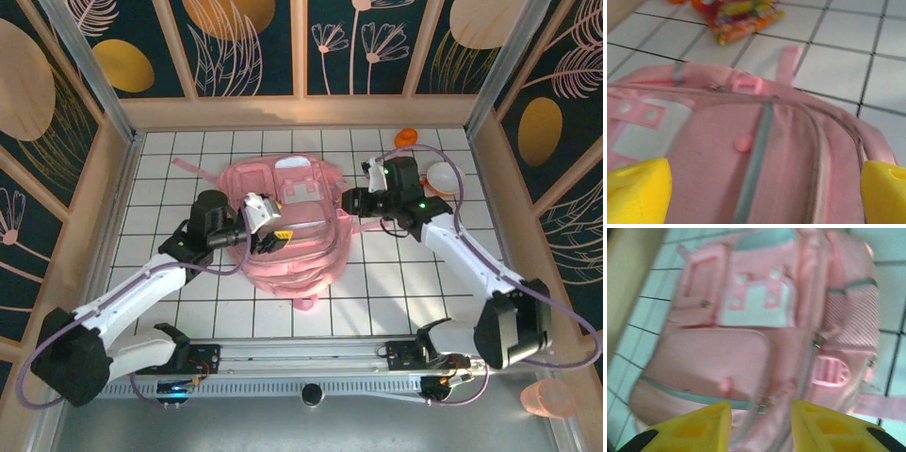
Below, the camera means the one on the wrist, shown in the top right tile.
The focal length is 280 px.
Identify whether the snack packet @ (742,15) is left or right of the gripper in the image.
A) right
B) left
B) left

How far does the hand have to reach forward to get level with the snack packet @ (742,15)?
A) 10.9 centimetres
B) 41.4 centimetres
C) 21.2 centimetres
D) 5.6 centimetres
B) 41.4 centimetres

